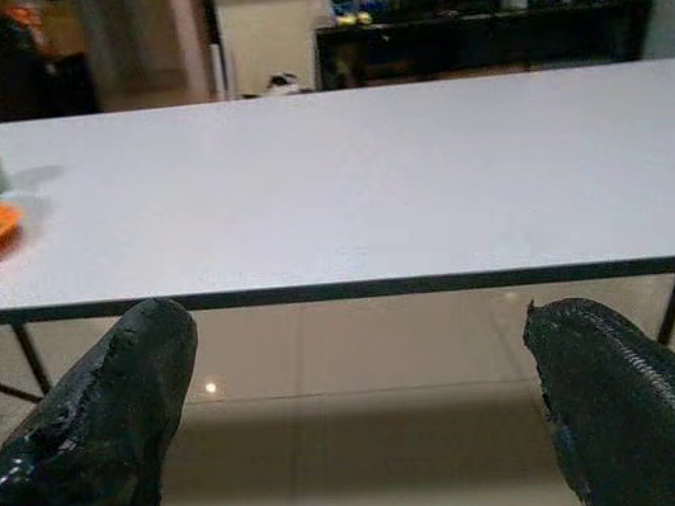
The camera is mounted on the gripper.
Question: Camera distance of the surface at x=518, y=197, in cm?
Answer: roughly 45 cm

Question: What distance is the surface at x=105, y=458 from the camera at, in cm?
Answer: roughly 6 cm

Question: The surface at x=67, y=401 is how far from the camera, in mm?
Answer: roughly 64 mm

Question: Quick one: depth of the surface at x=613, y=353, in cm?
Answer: roughly 7 cm

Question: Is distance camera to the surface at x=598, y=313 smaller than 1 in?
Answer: no

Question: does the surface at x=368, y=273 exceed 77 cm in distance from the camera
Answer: no

